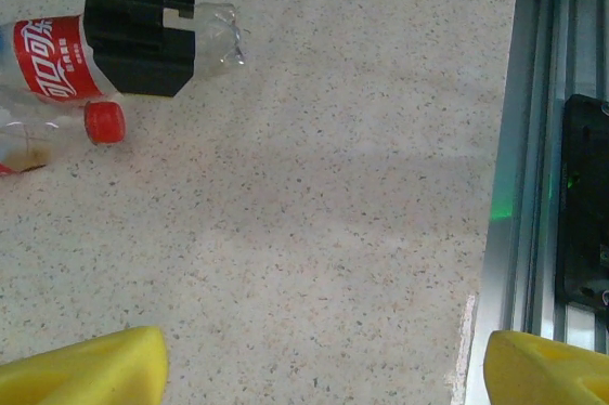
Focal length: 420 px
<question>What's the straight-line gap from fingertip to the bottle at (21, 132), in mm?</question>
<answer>294 mm.</answer>
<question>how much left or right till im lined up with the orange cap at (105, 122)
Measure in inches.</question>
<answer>6.2 in to the left.</answer>
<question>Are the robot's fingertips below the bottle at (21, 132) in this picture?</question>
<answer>Yes.</answer>
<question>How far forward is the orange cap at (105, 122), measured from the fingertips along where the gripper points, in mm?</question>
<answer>222 mm.</answer>
